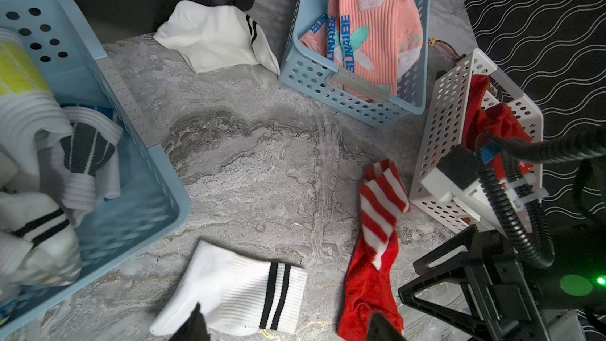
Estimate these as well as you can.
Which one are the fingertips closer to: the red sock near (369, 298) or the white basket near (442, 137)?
Between the red sock near (369, 298) and the white basket near (442, 137), the end effector is closest to the red sock.
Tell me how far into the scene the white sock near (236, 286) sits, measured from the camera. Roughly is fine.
Seen from the camera, the white sock near (236, 286) lies at a depth of 278 mm.
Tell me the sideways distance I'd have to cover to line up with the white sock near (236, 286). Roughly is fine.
The side-to-side move that centers the gripper on the white sock near (236, 286) is 59 mm to the left.
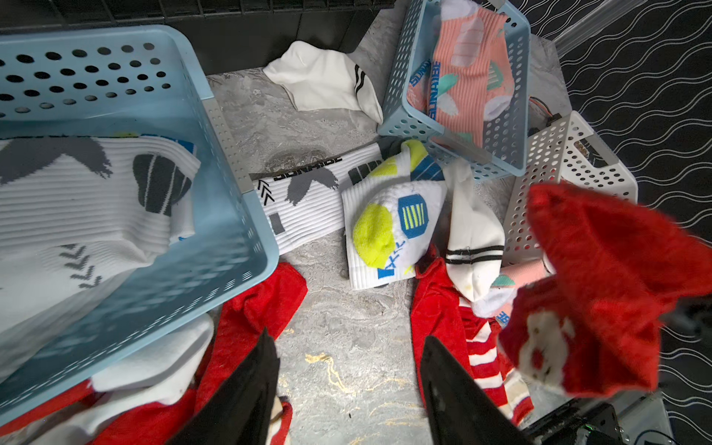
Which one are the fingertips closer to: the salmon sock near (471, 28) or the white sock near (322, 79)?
Between the salmon sock near (471, 28) and the white sock near (322, 79), the end effector is closest to the white sock.
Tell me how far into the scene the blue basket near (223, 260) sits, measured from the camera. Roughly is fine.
Seen from the camera, the blue basket near (223, 260) lies at a depth of 256 mm.
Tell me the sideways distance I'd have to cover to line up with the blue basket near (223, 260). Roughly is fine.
The side-to-side move that centers the gripper on the blue basket near (223, 260) is 131 mm to the left.
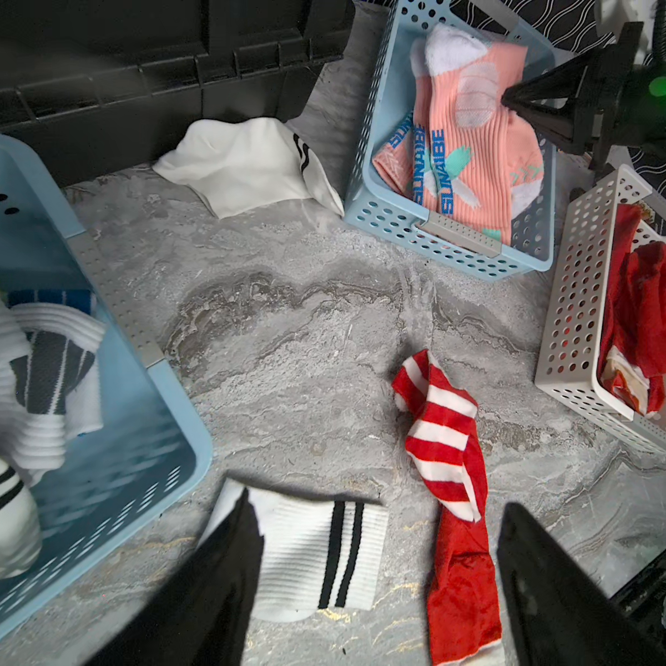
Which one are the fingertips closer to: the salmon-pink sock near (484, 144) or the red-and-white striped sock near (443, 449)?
Between the salmon-pink sock near (484, 144) and the red-and-white striped sock near (443, 449), the end effector is closest to the red-and-white striped sock.
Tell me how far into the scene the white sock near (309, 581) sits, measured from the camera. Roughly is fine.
Seen from the camera, the white sock near (309, 581) lies at a depth of 274 mm.
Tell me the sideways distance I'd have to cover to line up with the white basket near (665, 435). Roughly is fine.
The side-to-side move that centers the gripper on the white basket near (665, 435) is 295 mm to the right.
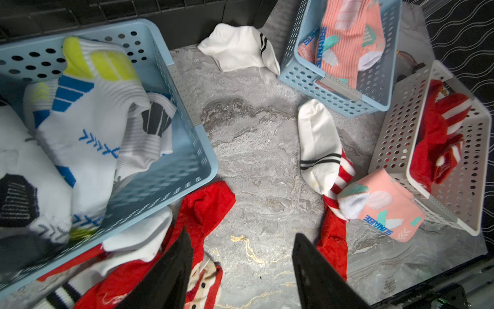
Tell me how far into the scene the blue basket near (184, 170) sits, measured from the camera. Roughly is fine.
Seen from the camera, the blue basket near (184, 170) lies at a depth of 277 mm.
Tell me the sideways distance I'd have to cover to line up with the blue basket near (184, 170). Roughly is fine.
The side-to-side move that centers the gripper on the blue basket near (184, 170) is 95 mm to the left.
